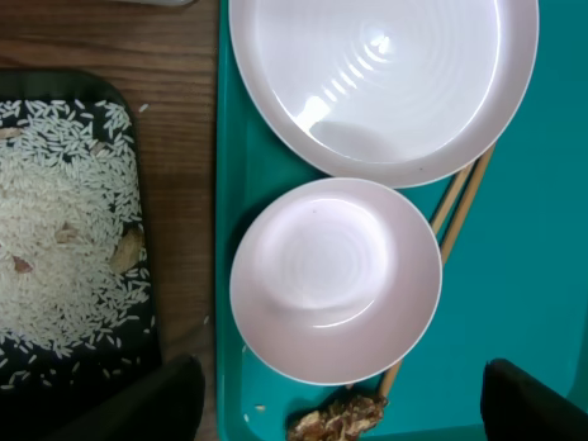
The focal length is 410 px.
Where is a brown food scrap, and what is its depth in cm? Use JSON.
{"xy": [124, 259], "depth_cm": 24.1}
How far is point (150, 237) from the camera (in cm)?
24.6
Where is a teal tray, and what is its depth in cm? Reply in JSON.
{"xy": [539, 259], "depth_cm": 31.1}
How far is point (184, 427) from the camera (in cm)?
8.5
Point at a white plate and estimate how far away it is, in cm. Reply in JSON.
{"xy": [387, 80], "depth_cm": 25.5}
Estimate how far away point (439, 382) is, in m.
0.31
